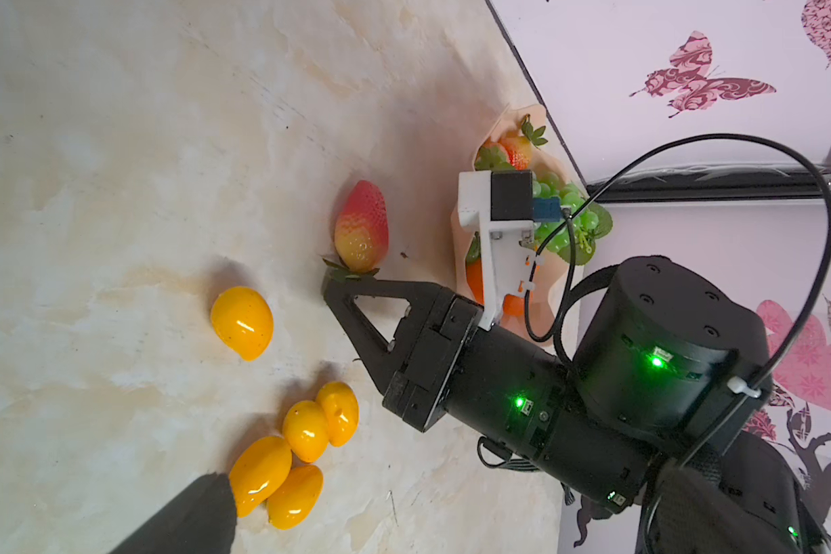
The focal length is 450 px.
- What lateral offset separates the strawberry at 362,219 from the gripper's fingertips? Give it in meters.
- left: 0.051 m
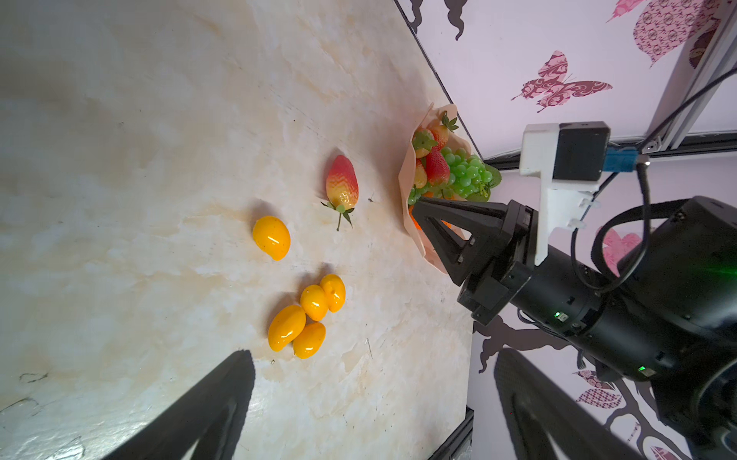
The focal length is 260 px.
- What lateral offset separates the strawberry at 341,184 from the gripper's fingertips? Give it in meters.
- left: 0.030 m
